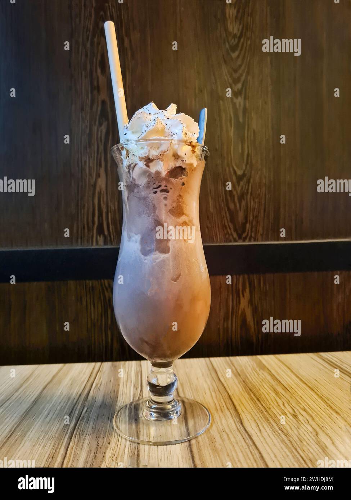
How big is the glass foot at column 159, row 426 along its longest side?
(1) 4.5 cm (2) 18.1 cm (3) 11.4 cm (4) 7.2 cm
4
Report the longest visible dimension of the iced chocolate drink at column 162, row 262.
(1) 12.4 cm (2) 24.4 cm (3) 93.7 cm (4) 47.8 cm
2
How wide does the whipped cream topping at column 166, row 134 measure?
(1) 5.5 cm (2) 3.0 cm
1
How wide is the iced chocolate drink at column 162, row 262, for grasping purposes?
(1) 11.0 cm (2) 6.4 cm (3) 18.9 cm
2
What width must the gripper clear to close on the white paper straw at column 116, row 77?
0.8 cm.
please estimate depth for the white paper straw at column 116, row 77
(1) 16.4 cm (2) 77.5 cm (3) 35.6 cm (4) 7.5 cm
3
